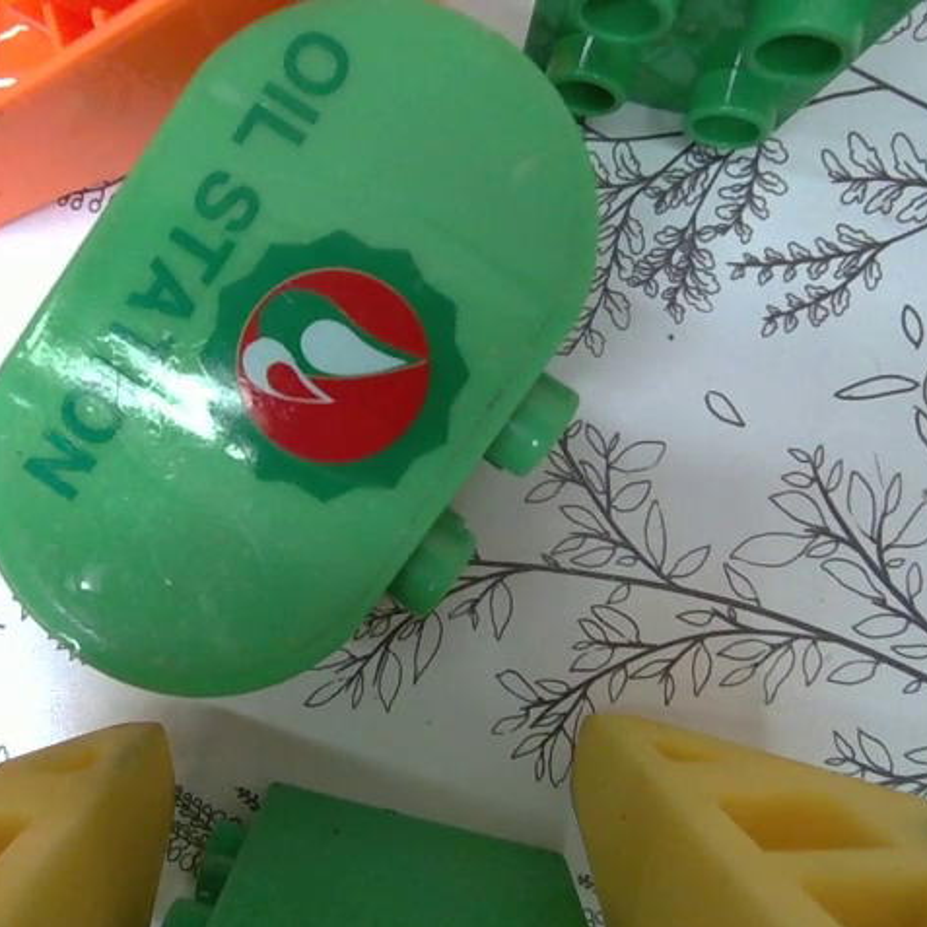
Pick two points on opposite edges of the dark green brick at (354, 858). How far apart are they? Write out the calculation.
Actual size ≈ 4.5 cm
Opposite edges: (201, 858), (564, 858)
Apparent size = 564 - 201 = 363 px
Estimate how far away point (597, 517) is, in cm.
9.3
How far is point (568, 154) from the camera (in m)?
0.061
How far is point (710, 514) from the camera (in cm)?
9.2
